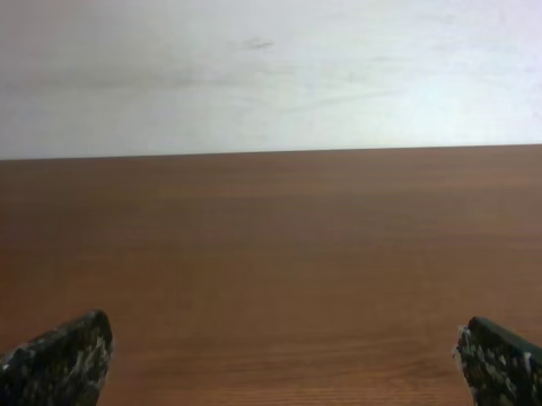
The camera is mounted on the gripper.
Which has the larger depth value, the point at (382, 345) or the point at (357, 63)? The point at (357, 63)
Do you think the point at (143, 144) or the point at (200, 49) is closer to the camera? The point at (200, 49)
camera to the point at (329, 263) longer than camera to the point at (232, 205)? (yes/no) No
From the point at (357, 63), how far is the point at (200, 49)? 0.239 m
